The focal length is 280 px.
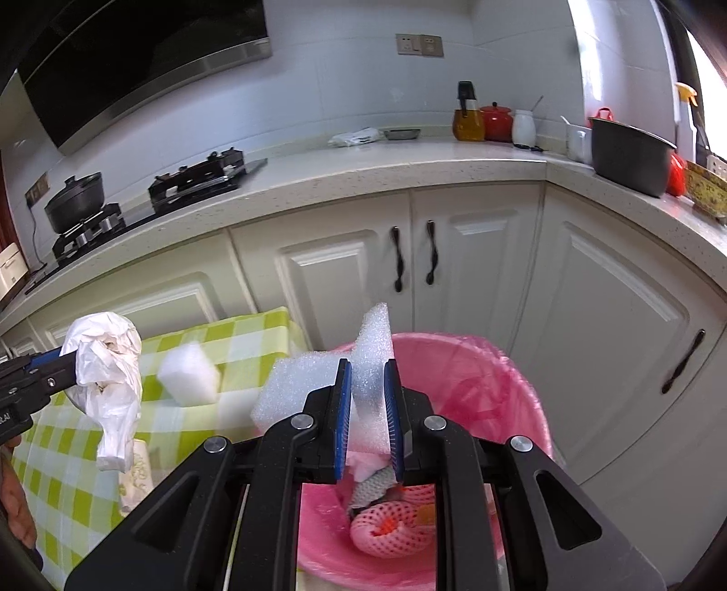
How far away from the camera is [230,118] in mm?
703

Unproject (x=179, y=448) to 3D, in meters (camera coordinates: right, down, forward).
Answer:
(-0.228, 0.181, 0.250)

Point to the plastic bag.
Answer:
(106, 378)

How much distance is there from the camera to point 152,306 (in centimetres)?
42.3

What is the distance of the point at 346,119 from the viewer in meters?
0.797

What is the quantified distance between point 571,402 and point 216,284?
778 mm

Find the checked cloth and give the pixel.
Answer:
[58,455]

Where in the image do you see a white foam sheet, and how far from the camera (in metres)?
(373, 364), 0.113 metres

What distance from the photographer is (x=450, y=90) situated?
0.778 metres

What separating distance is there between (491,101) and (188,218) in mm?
1010

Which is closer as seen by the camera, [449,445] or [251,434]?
[449,445]

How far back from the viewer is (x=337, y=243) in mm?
453

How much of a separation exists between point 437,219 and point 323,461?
0.458 metres

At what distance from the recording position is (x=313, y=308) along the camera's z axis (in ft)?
1.677

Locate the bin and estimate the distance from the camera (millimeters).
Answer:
(477,378), 251 millimeters

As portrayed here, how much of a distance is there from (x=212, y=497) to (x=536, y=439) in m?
0.222

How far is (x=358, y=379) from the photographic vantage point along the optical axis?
111mm

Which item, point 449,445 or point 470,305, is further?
point 470,305

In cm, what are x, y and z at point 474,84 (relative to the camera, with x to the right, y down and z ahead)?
(41.6, -82.8, 77.5)

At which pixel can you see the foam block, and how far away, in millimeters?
(188, 375), 275 millimeters

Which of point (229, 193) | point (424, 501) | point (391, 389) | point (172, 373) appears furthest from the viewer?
point (229, 193)

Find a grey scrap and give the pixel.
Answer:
(373, 491)

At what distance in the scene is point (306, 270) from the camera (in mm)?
464
